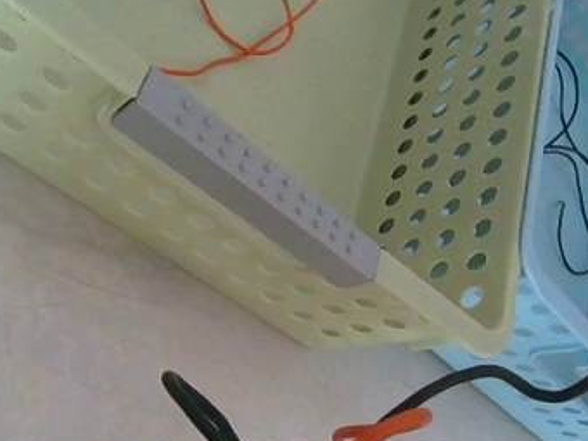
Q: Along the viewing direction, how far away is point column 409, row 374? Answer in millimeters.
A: roughly 313 millimetres
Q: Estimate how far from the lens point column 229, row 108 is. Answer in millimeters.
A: roughly 276 millimetres
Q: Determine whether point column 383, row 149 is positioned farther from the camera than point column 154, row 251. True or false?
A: true
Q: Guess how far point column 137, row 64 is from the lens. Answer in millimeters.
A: roughly 149 millimetres
